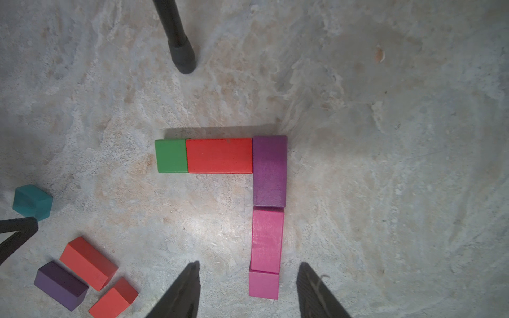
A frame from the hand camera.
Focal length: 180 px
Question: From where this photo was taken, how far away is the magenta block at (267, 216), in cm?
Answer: ~16.6 centimeters

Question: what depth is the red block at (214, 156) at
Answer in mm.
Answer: ~163 millimeters

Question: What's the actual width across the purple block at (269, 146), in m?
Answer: ~0.029 meters

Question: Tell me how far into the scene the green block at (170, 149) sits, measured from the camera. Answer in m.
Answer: ~0.167 meters

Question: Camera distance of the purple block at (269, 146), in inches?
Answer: ~6.0 inches

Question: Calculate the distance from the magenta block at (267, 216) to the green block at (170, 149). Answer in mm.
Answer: ~108 millimeters

